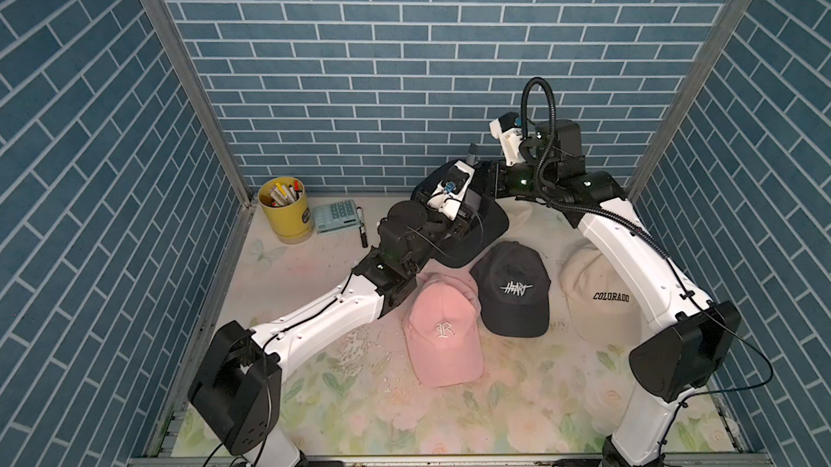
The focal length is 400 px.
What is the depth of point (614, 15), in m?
0.870
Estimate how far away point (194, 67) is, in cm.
95.1
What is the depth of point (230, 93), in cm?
100.2
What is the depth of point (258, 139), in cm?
111.9
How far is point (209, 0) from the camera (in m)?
0.844
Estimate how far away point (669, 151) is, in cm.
110.7
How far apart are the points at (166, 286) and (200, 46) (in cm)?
54.5
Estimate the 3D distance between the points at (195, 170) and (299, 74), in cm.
35.2
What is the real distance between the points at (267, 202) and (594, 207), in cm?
79.4
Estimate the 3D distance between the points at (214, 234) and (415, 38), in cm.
73.4
